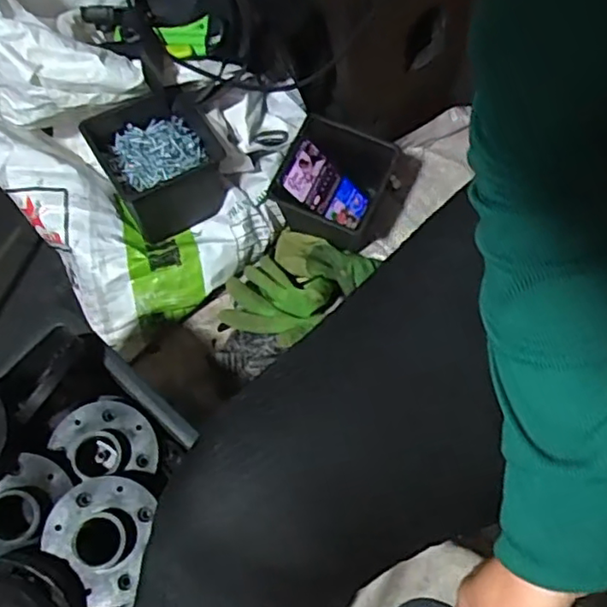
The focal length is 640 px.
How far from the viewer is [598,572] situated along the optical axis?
347 mm

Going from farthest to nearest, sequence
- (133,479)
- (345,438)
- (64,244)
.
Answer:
(64,244), (133,479), (345,438)

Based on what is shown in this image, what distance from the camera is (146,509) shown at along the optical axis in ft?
1.679

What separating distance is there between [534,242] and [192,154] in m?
0.517

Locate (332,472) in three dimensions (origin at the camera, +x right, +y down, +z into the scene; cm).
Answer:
(1.7, 9.6, 36.1)

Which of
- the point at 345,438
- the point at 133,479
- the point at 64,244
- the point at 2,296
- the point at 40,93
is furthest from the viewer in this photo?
the point at 2,296

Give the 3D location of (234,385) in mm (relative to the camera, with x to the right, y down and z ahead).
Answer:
(-89, 106, 826)

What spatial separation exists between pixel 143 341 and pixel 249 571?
1.675 ft

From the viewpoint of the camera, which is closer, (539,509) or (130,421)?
(539,509)

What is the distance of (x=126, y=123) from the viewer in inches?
30.12

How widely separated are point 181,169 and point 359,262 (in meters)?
0.262

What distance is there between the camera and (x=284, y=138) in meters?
0.822

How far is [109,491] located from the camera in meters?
0.515

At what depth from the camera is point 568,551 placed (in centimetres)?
34.6

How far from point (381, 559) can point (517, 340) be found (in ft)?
0.516

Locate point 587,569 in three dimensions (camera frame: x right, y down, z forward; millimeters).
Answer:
(155, 145, 346)

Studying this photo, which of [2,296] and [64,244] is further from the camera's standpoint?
[2,296]

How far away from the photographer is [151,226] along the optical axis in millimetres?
786

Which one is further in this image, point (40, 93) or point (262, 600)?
point (40, 93)

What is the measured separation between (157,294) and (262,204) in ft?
0.587

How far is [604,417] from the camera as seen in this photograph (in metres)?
0.337

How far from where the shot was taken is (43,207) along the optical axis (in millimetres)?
780

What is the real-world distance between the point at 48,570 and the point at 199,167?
0.444 metres
